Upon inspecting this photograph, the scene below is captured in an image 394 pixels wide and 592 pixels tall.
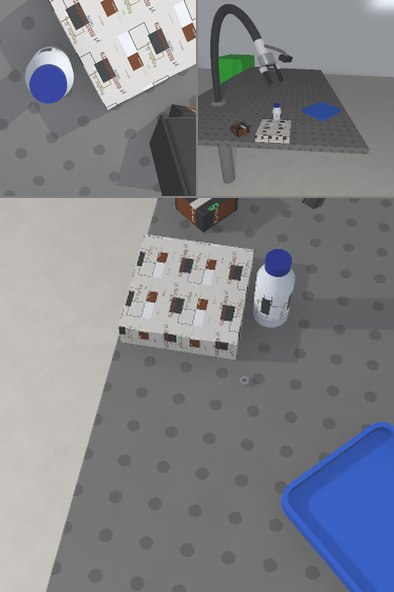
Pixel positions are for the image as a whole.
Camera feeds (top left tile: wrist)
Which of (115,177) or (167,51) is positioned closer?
(167,51)

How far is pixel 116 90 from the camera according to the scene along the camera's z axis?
11.82 inches

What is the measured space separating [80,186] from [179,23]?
0.229m

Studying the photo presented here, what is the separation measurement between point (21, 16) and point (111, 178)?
23.0 centimetres

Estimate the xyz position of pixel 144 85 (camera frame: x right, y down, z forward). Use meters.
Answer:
(0.049, -0.014, 0.303)

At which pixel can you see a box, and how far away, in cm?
(138, 40), 28.9 cm

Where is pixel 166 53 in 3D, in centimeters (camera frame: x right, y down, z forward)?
(7.1, -4.6, 29.7)

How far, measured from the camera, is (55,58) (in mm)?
238

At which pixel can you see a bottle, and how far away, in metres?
[49,75], 0.216 metres

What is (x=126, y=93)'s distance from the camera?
0.302m

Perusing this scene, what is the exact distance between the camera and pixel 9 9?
0.967 ft

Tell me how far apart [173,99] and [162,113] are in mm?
21

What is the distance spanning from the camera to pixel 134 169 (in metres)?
0.368

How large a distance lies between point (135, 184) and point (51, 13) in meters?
0.239

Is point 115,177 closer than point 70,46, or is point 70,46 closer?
point 70,46

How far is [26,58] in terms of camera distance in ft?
1.019

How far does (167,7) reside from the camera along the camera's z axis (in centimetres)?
28.5

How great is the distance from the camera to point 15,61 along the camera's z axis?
1.017 ft
